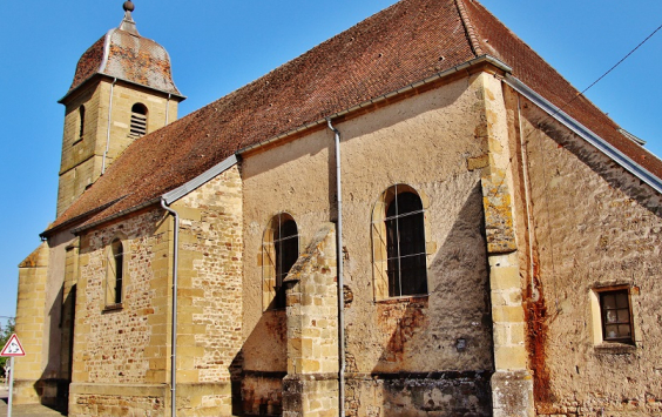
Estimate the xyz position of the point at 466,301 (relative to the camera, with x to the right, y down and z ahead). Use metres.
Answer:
(2.15, 1.47, 10.59)

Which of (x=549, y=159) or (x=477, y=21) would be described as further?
(x=477, y=21)

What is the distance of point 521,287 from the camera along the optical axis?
10.8 metres

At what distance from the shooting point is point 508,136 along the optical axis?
11.4m

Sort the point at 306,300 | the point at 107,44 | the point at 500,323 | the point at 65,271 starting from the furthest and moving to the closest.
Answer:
the point at 107,44
the point at 65,271
the point at 306,300
the point at 500,323

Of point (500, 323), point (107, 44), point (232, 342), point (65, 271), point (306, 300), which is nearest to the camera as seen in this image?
point (500, 323)

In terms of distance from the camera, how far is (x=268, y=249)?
1452cm

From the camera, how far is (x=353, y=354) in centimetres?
1210

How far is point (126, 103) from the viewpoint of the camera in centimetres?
2476

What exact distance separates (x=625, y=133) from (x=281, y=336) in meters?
9.65

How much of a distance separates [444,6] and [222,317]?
797 centimetres

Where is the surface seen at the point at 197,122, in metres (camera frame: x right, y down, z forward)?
(-3.94, -2.54, 20.10)

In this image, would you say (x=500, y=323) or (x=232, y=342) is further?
(x=232, y=342)

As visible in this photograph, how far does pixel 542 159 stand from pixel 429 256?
8.23 ft

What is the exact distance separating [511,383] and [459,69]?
510 centimetres

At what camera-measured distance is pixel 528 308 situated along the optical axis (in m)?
10.8

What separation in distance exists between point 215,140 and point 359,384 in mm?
8062

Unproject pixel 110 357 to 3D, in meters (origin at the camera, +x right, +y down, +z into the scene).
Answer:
(-4.92, 3.34, 15.30)

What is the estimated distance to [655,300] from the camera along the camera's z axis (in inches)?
374

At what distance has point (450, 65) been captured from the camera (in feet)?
37.7

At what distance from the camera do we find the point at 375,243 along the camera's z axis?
477 inches

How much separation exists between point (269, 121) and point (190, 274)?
3.97 meters

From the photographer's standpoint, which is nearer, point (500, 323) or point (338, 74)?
point (500, 323)
